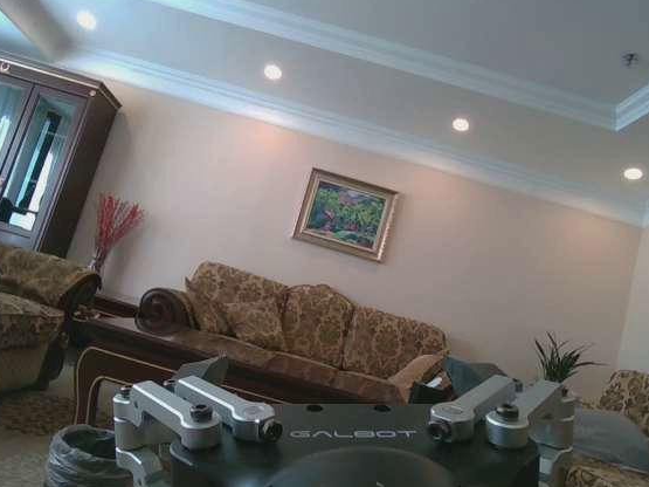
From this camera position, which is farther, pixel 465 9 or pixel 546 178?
pixel 546 178

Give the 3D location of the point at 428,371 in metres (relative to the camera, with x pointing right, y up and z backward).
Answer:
(0.681, -0.841, -2.980)

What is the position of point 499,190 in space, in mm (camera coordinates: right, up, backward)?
(1539, 466, -4056)

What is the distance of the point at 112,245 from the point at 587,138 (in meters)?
3.716

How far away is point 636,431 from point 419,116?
2559 mm

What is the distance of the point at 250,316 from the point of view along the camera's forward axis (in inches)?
128.13

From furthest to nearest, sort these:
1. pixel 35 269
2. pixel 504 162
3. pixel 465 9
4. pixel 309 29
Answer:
1. pixel 504 162
2. pixel 309 29
3. pixel 465 9
4. pixel 35 269

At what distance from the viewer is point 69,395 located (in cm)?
232.0

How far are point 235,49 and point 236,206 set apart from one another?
1.232 metres

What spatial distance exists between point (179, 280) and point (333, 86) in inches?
78.92

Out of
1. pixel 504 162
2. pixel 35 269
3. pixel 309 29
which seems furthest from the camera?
pixel 504 162

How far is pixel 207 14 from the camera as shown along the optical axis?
3.074 meters

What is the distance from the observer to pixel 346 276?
3.870m

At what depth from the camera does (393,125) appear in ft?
13.041

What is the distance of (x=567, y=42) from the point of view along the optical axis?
2.640 m

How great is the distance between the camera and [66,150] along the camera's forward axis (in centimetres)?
348.6

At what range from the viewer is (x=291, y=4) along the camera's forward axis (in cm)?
294.1

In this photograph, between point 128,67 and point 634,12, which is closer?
point 634,12

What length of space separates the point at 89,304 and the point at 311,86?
230.7 cm

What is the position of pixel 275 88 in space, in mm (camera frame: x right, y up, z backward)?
(-414, 1300, -3871)

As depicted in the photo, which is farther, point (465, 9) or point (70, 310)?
point (465, 9)

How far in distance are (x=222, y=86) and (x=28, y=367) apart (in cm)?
279.2

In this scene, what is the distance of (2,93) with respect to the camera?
357.2cm
